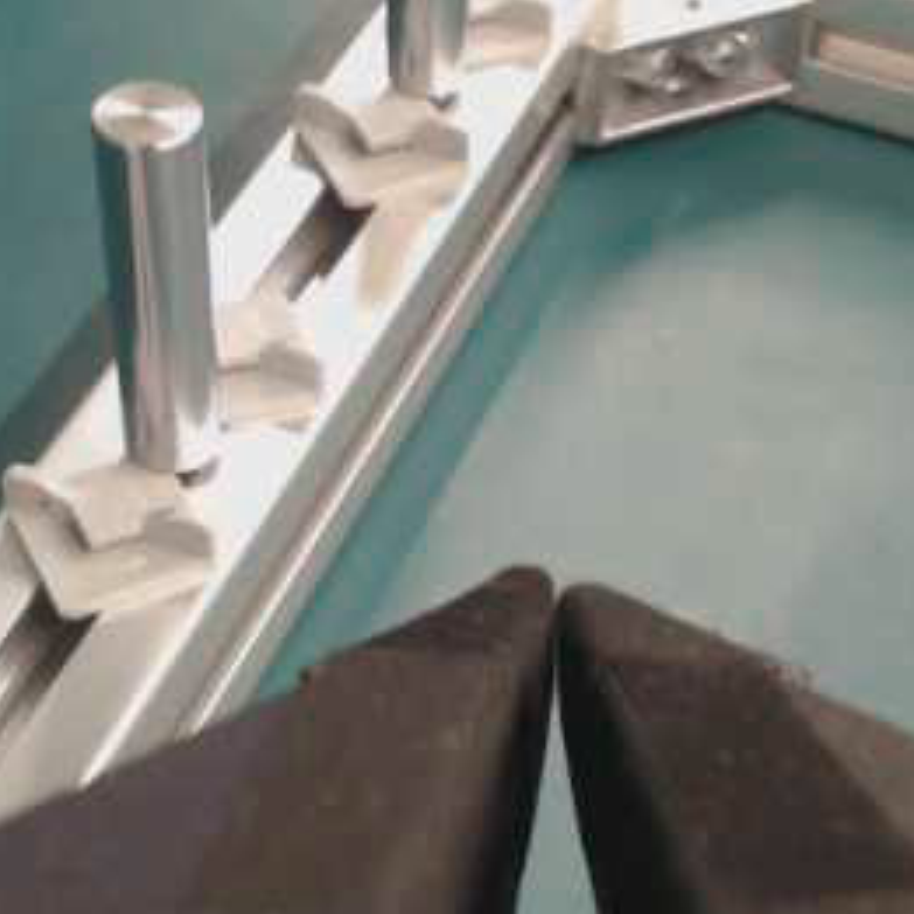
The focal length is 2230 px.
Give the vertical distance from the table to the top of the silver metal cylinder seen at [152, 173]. 7.9 cm
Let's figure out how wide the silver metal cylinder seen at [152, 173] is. 1.2 cm
